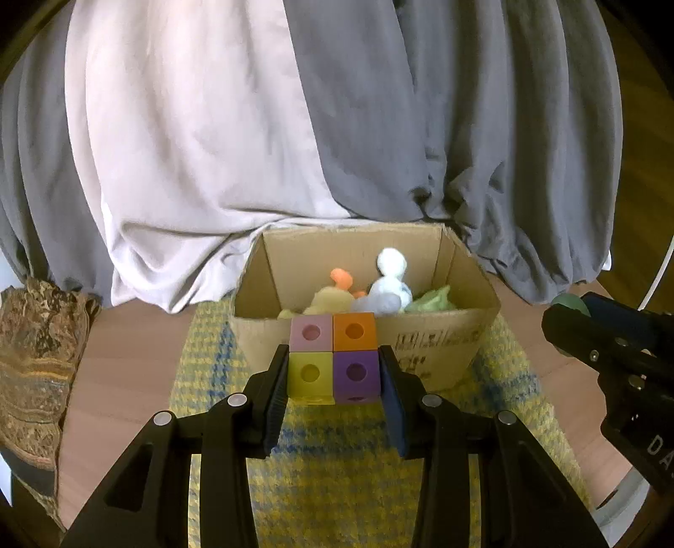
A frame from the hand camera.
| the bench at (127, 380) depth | 30.9 cm. |
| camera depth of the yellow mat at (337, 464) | 22.8 cm. |
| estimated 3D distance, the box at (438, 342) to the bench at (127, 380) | 46.0 cm. |
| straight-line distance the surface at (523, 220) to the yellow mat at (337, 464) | 54.3 cm. |
